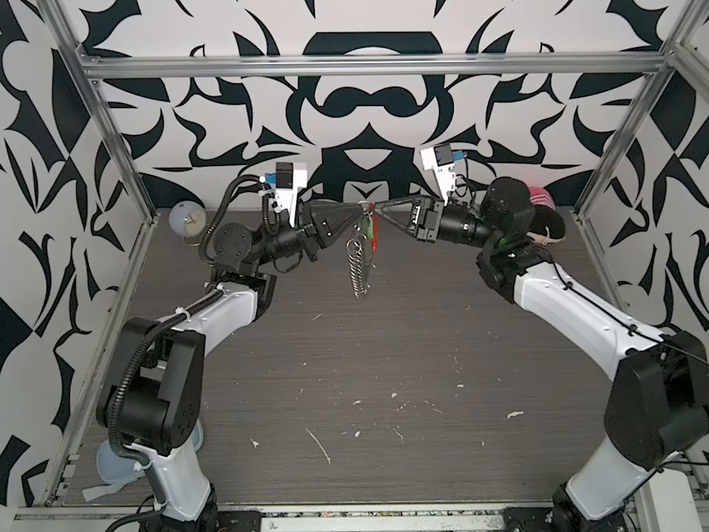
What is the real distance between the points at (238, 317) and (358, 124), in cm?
61.7
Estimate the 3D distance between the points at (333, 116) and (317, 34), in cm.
19.1
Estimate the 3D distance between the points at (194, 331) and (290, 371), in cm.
44.8
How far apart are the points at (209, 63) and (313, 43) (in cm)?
22.4
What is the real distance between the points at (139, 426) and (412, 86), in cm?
86.1
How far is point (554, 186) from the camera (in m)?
1.25
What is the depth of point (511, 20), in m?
0.91
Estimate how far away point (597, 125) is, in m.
1.10
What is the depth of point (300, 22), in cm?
90.7
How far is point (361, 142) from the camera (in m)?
1.13
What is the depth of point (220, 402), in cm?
90.8
